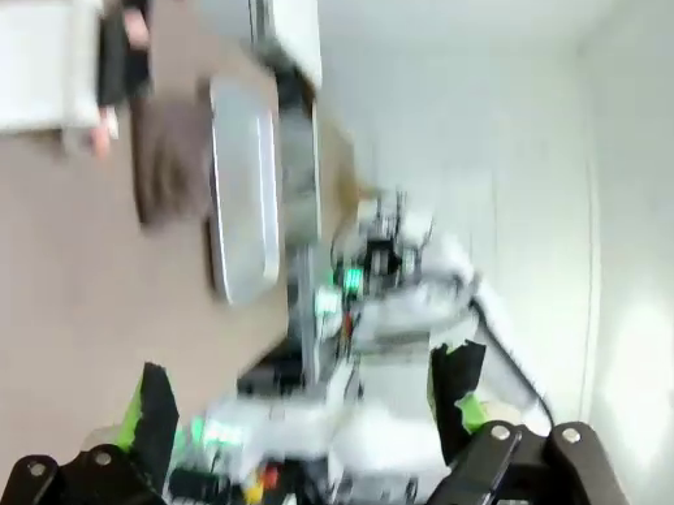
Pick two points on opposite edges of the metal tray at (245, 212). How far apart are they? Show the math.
True size ≈ 39.1 cm
Opposite edges: (237, 84), (248, 301)
Size in pixels = √((248 - 237)² + (301 - 84)²) = 217 px
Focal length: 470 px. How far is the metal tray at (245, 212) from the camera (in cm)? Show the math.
Depth = focal length · true size / size in pixels = 470 · 39.1 / 217 = 84.7 cm
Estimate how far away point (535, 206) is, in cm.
352.1
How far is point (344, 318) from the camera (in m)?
2.259
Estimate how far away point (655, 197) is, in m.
2.484
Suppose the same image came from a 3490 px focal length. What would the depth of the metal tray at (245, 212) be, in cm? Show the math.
Depth = focal length · true size / size in pixels = 3490 · 39.1 / 217 = 628.8 cm
